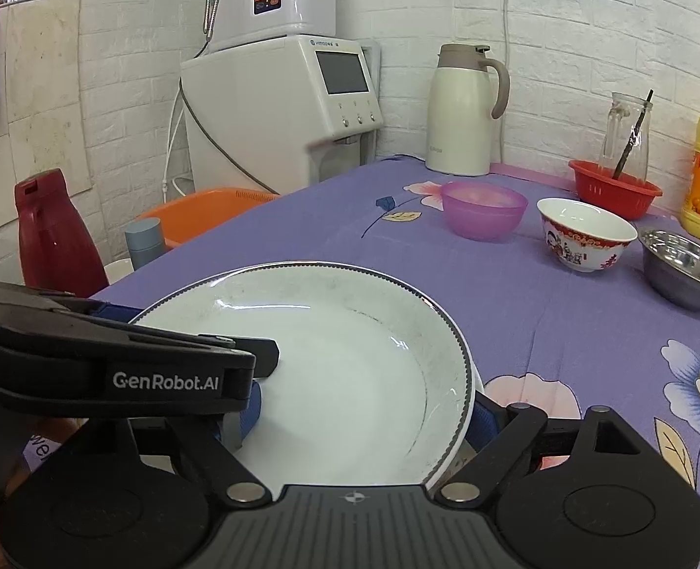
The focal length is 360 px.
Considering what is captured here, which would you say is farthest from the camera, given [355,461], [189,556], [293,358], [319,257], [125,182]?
[125,182]

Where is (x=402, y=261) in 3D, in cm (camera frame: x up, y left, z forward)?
(2.1, -4.8, 32.9)

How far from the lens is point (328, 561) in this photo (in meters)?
0.04

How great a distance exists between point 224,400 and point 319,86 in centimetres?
64.4

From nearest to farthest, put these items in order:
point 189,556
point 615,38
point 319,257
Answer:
point 189,556, point 319,257, point 615,38

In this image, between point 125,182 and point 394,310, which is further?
point 125,182

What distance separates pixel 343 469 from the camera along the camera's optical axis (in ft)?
0.39

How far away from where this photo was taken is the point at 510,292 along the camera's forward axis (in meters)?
0.28

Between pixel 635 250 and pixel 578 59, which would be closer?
pixel 635 250

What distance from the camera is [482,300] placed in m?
0.27

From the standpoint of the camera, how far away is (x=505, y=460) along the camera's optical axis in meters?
0.06

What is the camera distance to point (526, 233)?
389 millimetres

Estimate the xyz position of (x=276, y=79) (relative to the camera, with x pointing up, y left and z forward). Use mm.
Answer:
(401, 143, 626)

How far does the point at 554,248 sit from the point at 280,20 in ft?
2.15

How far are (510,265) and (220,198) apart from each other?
687mm

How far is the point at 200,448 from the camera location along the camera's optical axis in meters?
0.07

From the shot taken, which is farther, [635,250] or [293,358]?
[635,250]

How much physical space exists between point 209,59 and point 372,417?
852mm

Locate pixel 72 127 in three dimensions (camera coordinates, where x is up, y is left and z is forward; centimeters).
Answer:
(36.8, 64.2, 60.7)

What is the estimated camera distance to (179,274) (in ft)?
1.05

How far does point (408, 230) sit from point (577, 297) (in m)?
0.19

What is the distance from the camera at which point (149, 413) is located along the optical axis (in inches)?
3.04

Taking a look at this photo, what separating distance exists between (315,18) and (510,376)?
29.09 inches
